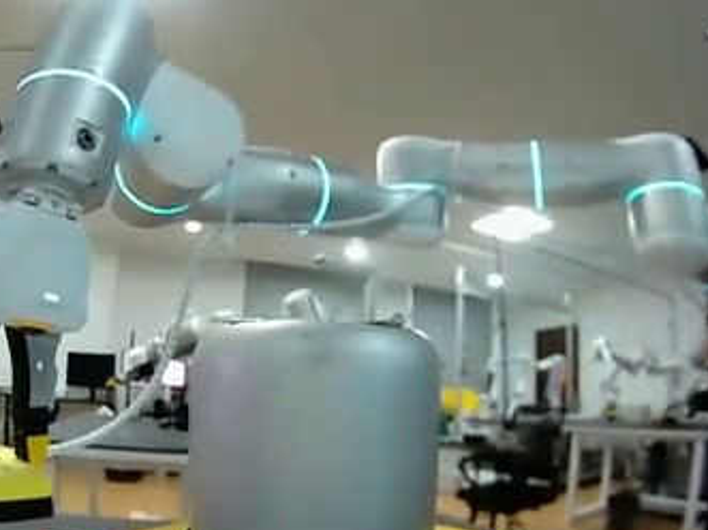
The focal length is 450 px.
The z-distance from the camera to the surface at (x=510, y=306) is 5.31 m.
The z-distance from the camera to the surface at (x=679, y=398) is 2.84 m.
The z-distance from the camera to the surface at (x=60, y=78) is 0.25 m.
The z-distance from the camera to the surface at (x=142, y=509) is 2.49 m.
